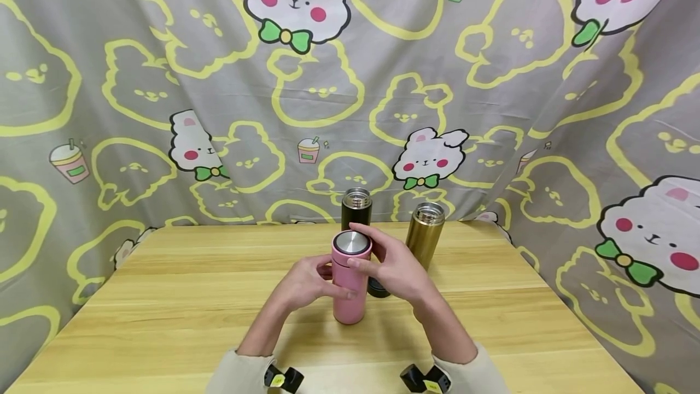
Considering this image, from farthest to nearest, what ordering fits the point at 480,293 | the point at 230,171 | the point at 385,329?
the point at 230,171
the point at 480,293
the point at 385,329

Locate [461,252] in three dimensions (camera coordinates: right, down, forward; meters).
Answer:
(0.291, 0.158, 0.666)

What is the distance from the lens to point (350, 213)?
536mm

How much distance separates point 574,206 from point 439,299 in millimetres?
411

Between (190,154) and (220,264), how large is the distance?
0.300 m

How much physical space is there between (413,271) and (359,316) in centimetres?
23.8

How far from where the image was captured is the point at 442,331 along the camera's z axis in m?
0.310

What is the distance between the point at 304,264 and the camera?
1.395 ft

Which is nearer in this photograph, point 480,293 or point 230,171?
point 480,293

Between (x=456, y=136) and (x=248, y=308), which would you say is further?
(x=456, y=136)

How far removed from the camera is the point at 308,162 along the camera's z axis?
661 millimetres

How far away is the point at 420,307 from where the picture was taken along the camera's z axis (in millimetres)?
318

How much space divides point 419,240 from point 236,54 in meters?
0.554

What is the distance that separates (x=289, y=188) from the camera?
2.298 ft

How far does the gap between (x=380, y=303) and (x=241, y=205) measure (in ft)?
1.515

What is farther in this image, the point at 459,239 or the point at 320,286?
the point at 459,239

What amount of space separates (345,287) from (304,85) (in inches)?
18.14

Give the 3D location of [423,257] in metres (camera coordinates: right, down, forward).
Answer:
(0.160, 0.145, 0.553)

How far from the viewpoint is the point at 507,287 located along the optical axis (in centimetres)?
57.0

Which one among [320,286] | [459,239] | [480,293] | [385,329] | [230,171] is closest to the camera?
[320,286]

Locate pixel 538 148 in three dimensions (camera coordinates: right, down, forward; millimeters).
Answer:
(415, -121, 559)

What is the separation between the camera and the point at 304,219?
762 mm

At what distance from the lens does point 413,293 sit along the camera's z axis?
1.035 feet
